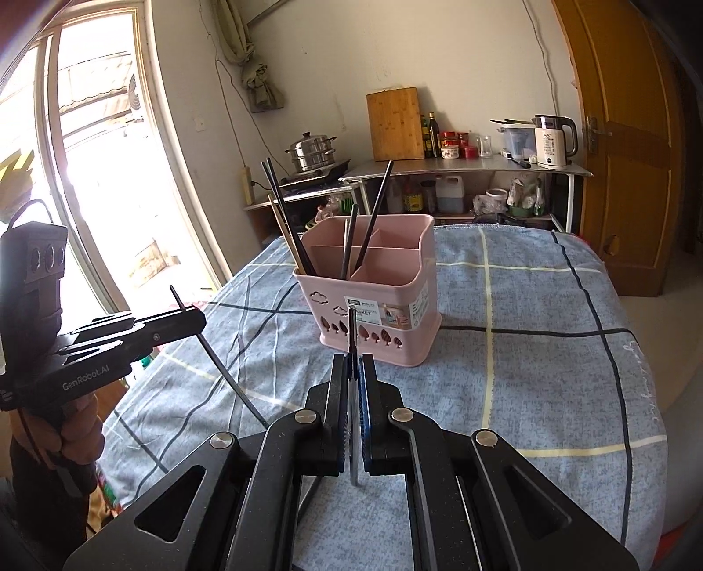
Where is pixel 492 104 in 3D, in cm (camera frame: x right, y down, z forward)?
(76.7, -102.6, 103.2)

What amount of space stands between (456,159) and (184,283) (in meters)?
2.806

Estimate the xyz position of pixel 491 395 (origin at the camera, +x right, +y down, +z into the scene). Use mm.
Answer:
(138, 98, 224)

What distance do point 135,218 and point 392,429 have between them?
416.5cm

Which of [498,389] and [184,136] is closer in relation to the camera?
[498,389]

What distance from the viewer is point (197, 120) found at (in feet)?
3.460

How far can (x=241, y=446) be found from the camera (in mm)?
64

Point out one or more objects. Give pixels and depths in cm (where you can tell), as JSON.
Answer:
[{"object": "blue checked cloth", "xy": [527, 307], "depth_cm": 30.1}, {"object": "thin metal chopstick", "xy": [229, 377]}, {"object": "window", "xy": [88, 153]}, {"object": "pink divided basket", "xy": [374, 325], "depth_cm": 28.2}]

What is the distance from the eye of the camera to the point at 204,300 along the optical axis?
6.615ft

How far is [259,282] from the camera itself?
0.542 metres

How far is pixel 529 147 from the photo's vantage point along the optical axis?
93.6 cm

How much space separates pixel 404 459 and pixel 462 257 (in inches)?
17.13

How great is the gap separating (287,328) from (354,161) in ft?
4.772

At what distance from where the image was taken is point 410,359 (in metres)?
0.286

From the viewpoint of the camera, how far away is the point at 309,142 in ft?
4.148

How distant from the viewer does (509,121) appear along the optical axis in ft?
3.052

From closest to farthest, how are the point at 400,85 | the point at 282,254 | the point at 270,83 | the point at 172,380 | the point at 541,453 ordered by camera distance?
the point at 541,453
the point at 172,380
the point at 282,254
the point at 400,85
the point at 270,83

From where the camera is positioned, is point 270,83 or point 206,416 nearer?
point 206,416
